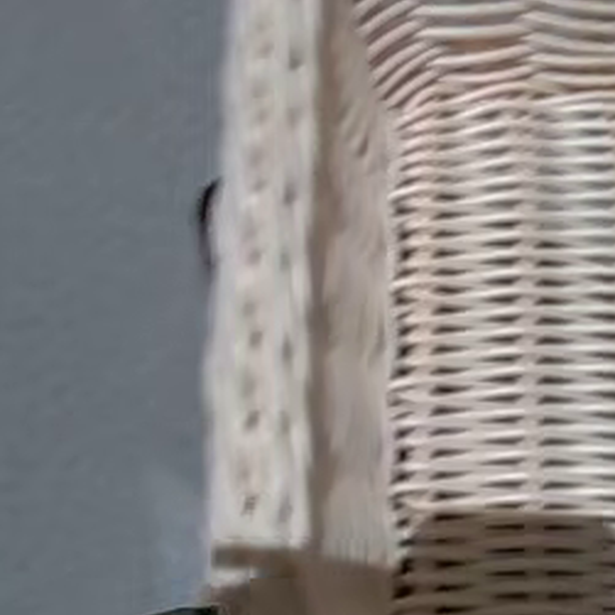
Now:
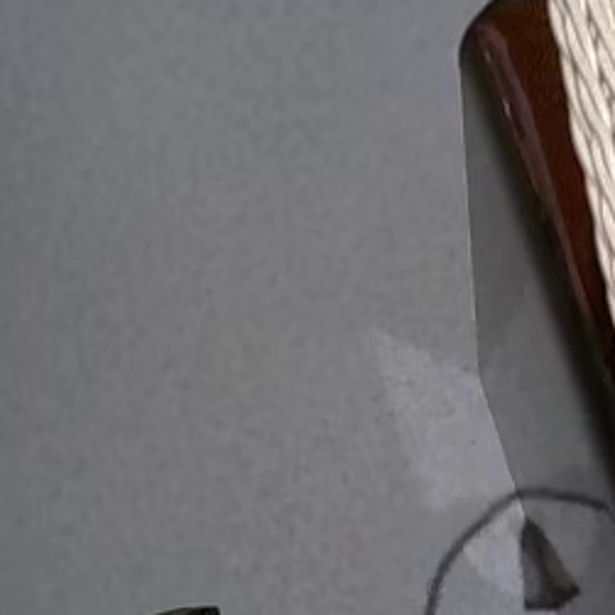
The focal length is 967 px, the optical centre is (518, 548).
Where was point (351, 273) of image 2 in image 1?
[147, 403]
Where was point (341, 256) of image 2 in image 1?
[140, 382]
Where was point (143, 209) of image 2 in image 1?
out of view
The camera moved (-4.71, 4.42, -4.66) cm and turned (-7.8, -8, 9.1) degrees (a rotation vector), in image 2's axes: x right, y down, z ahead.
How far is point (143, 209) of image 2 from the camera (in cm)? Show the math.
Same point in image 1: out of view, so can't triangulate
Depth by eye: about 63.4 cm
